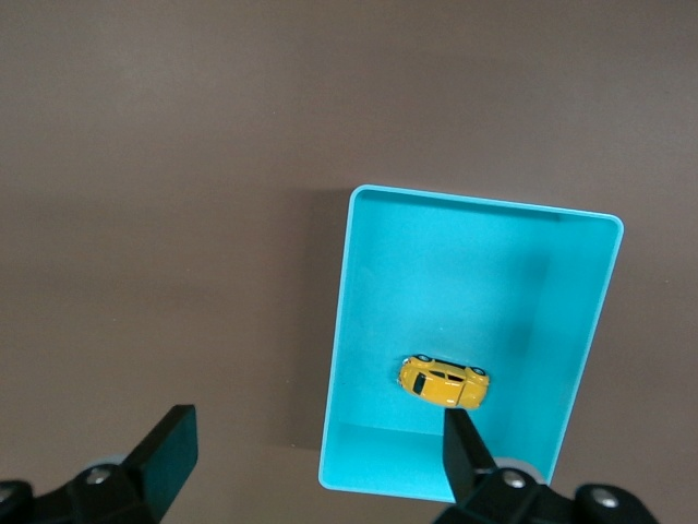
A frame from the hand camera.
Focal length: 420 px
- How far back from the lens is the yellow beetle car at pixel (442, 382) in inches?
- 19.2 inches
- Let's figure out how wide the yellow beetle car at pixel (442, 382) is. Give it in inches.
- 1.9 inches
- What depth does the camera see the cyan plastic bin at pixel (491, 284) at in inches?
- 19.2 inches
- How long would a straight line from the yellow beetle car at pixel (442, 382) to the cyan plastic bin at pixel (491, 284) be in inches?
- 5.0 inches
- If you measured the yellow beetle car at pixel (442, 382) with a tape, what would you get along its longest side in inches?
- 4.1 inches
